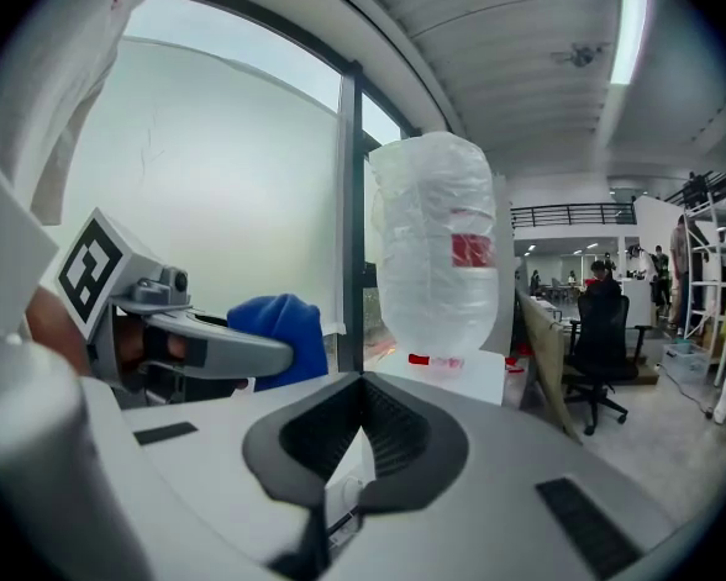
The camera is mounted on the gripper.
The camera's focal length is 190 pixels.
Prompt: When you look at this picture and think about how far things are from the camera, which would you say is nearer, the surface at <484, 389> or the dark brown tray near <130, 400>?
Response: not in the image

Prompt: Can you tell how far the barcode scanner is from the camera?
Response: barcode scanner not visible

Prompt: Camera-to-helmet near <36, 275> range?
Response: helmet not visible

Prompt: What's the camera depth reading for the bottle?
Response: about 281 millimetres

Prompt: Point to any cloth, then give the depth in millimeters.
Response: <277, 332>, 134 millimetres

